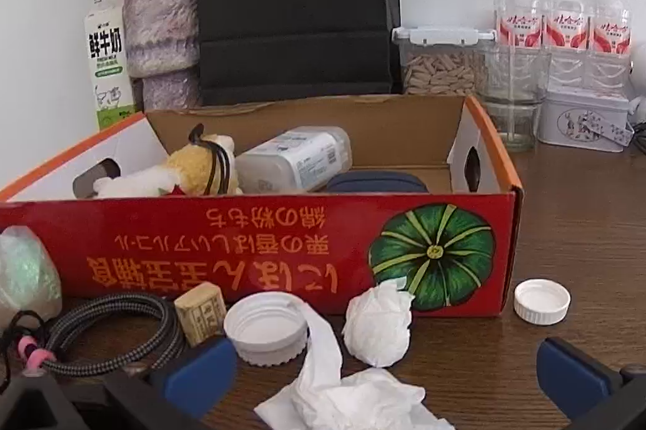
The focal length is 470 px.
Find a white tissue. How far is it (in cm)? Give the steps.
Position in the image: (378, 318)
Edges: (346, 318), (410, 324)
Size in the image = √((410 − 346)² + (324 − 318)²) = 64 px
True size ≈ 3.0 cm
Distance = focal length × true size ÷ size in the image = 470 × 3.0 ÷ 64 = 22.0 cm
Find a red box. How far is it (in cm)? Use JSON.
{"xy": [322, 248], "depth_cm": 21.9}
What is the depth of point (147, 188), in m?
0.299
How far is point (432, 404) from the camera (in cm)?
18.7
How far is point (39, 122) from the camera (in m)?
0.766
